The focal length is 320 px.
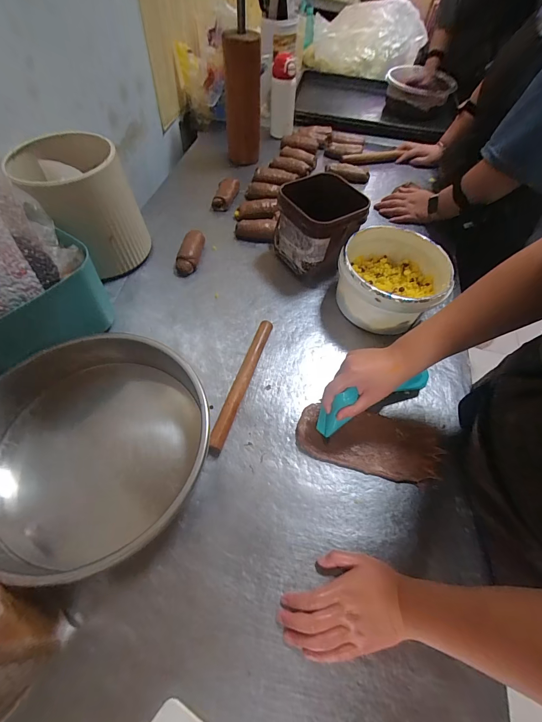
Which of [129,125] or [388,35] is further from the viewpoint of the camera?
[388,35]

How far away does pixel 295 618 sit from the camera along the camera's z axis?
1.253 ft

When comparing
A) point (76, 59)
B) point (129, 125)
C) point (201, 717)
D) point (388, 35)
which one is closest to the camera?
point (201, 717)

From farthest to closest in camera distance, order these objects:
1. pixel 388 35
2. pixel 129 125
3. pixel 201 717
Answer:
1. pixel 388 35
2. pixel 129 125
3. pixel 201 717

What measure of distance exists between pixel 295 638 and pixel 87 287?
0.585 meters

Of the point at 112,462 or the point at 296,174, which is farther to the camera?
the point at 296,174

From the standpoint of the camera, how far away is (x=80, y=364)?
54.4cm

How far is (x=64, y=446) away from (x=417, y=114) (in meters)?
1.429

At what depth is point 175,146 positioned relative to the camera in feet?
3.410

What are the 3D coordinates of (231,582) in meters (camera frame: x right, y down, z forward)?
(-0.050, 0.284, 0.416)

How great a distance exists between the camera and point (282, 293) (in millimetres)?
688

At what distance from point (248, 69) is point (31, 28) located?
1.438ft

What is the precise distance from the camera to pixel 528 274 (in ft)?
1.247

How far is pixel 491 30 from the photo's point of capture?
1.028 m

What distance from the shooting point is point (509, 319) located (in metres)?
0.408

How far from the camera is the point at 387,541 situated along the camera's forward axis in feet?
1.468

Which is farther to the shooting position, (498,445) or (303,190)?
(303,190)

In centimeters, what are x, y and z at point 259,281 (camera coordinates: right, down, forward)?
(-2.5, -17.3, 69.9)

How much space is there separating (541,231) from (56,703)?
118.5 cm

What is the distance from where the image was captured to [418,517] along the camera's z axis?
1.540ft

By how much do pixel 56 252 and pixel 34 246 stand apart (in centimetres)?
7.0

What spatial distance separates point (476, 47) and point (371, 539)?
1.504 m

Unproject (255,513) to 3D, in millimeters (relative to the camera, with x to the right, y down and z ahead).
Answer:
(-22, 216, 460)
